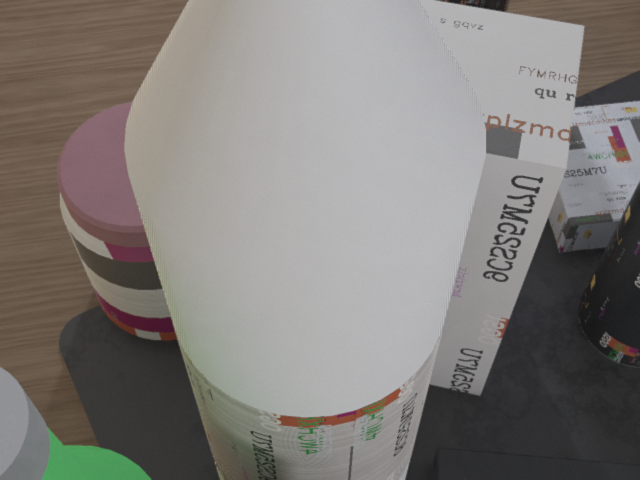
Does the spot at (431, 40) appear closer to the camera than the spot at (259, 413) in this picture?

Yep.

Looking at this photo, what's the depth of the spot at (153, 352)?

About 0.441 m.

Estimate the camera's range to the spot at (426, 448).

About 0.415 m.

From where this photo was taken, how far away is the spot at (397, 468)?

About 0.343 m.

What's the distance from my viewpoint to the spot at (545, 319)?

About 0.451 m.

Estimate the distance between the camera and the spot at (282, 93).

About 0.173 m.

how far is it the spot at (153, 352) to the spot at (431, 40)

About 0.289 m.

